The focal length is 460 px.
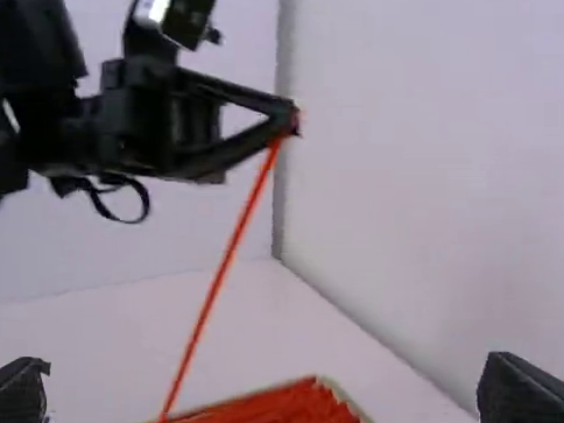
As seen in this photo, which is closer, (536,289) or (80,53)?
(80,53)

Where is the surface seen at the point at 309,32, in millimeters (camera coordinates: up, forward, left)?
(331, 846, -50)

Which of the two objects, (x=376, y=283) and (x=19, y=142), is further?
(x=376, y=283)

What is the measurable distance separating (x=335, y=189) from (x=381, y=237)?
0.458 ft

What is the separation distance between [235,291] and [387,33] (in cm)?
51.6

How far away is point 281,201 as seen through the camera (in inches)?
39.26

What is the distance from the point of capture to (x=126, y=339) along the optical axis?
0.692 meters

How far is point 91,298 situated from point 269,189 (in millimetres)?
416

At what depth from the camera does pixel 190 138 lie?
269mm

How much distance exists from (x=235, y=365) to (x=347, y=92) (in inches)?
18.54

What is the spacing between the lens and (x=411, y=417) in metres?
0.575

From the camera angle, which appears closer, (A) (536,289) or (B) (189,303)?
(A) (536,289)

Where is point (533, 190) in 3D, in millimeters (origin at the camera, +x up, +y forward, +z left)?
(23, 520, -280)

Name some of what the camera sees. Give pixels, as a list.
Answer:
- hanging tie (224, 266)

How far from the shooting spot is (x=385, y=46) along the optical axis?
68.8 cm

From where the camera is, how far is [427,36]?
621 mm

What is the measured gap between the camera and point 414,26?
0.636 meters

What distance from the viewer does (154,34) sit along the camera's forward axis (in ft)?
0.918
